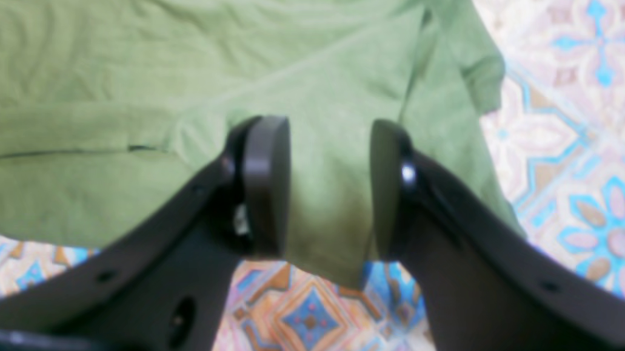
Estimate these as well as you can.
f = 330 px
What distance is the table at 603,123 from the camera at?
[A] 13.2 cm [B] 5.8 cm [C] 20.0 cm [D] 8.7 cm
[C]
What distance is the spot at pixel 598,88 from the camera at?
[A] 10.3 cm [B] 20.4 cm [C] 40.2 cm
[B]
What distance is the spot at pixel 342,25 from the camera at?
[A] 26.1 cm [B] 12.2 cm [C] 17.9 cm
[A]
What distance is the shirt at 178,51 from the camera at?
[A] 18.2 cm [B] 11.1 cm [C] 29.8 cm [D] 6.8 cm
[C]
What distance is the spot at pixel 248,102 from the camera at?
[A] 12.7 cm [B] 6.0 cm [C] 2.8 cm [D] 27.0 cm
[D]
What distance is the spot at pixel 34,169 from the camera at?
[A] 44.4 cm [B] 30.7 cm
[B]
